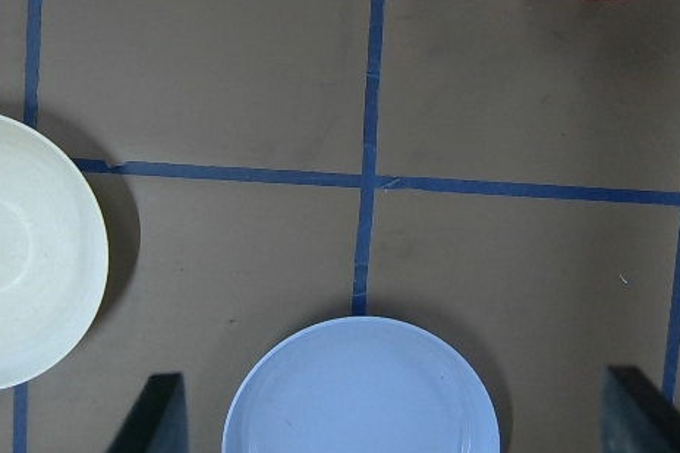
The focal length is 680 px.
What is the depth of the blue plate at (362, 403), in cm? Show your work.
Actual size ≈ 18.8 cm
Edge pixels: (232, 403), (491, 403)
Apparent size = 491 - 232 = 259 px
Depth = focal length × actual size / apparent size = 680 × 18.8 / 259 = 49.4 cm
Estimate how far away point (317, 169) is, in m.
0.499
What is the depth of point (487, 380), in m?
0.512
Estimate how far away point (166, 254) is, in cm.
50.1
